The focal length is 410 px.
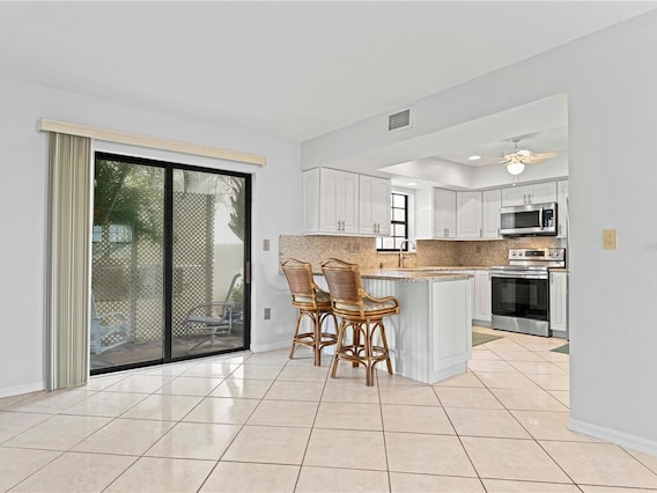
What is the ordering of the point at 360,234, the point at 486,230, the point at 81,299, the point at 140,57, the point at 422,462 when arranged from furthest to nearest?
1. the point at 486,230
2. the point at 360,234
3. the point at 81,299
4. the point at 140,57
5. the point at 422,462

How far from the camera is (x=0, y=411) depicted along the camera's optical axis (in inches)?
108

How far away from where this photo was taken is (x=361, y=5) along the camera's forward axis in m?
2.26

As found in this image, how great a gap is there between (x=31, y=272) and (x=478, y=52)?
3633 mm

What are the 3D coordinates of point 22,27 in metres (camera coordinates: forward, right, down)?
(2.43, -1.84, -1.32)

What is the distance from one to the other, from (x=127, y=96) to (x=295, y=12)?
192cm

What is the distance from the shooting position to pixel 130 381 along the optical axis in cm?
346

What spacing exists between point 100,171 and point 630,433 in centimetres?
425

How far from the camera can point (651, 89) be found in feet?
7.49

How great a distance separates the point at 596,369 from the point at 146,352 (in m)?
3.63

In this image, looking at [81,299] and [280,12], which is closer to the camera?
[280,12]

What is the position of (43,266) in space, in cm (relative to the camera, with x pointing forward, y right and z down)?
(320, -226, 16)

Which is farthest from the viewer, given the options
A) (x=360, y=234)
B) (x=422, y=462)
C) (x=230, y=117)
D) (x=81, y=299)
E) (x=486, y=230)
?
(x=486, y=230)

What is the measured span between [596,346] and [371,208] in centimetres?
320

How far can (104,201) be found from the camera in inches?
143

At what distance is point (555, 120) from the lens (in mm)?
3093

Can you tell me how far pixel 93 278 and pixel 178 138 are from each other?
59.7 inches

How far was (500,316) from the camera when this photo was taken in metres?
6.03

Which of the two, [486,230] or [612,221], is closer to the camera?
[612,221]

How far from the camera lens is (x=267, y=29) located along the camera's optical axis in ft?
8.14

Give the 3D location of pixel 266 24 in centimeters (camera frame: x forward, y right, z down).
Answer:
(243, -37, -131)

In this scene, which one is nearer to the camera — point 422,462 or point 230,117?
point 422,462

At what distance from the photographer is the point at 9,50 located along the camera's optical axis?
2684mm
